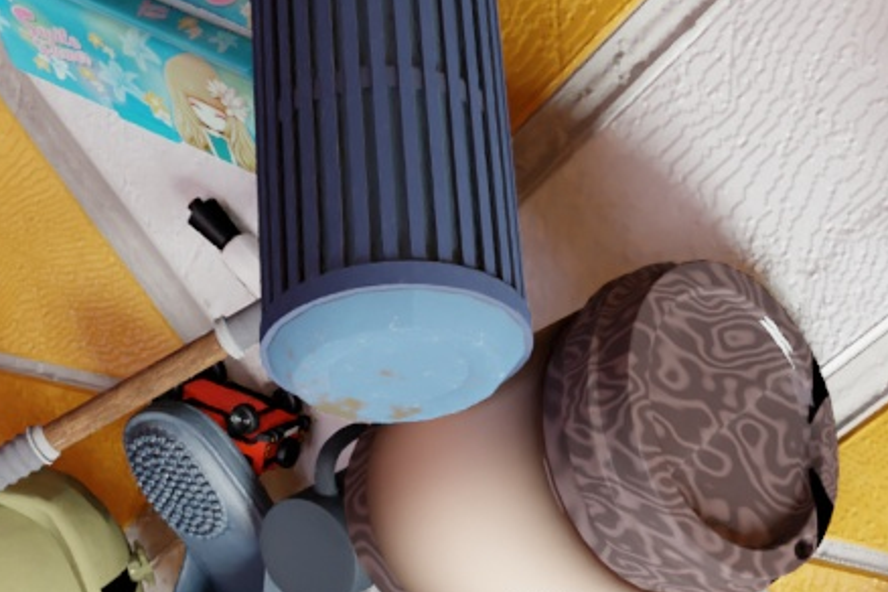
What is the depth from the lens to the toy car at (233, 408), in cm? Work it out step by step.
Opposite edges: (198, 374), (300, 458)
Real size across the line of sight ≈ 8.2 cm
Size in pixels = √((300 − 198)² + (458 − 374)²) = 132 px
Focal length ≈ 1860 px
Distance = focal length × real size ÷ size in pixels = 1860 × 8.2 ÷ 132 = 115.5 cm
